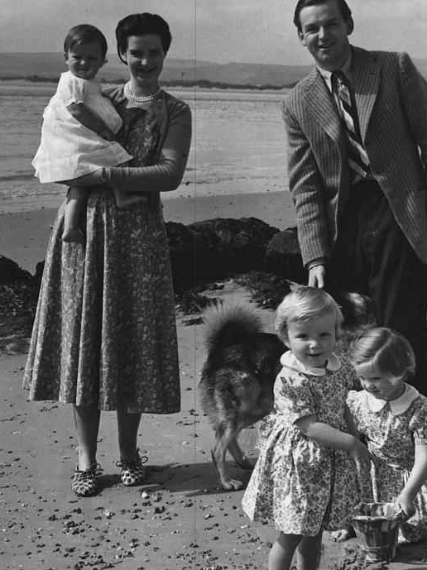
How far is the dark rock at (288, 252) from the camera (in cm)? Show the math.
Endpoints: (289, 227), (290, 280)
True size ≈ 21.3 cm
Size in the image = sqrt((290 - 289)^2 + (280 - 227)^2) = 53 px
Focal length ≈ 960 px
Depth = focal length * true size / size in the image = 960 * 21.3 / 53 = 385.8 cm
